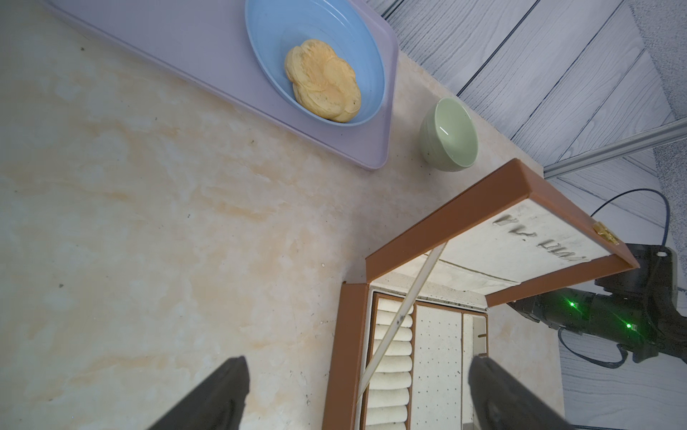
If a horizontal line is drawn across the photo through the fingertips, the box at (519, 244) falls above it.
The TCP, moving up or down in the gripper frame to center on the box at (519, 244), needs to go 25 mm down.
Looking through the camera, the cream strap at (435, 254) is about 191 mm away.
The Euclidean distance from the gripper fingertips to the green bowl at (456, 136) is 435 mm.
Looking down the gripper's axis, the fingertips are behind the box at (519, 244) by 125 mm.
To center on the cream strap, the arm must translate right.
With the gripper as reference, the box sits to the right.
